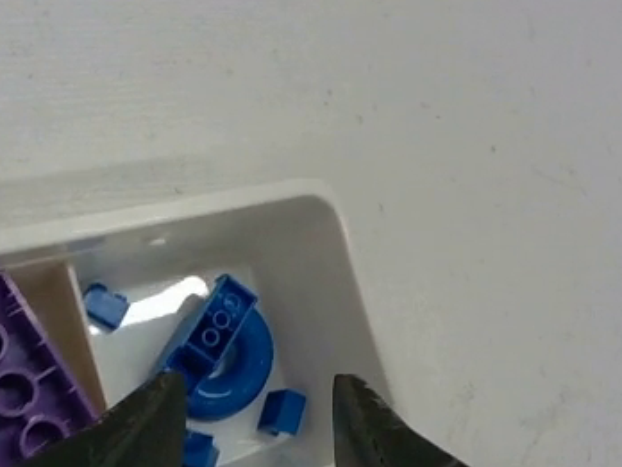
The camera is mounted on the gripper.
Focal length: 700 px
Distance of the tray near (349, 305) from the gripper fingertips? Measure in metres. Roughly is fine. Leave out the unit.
0.10
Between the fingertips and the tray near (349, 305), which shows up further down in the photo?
the fingertips
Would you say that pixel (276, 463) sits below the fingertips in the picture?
yes
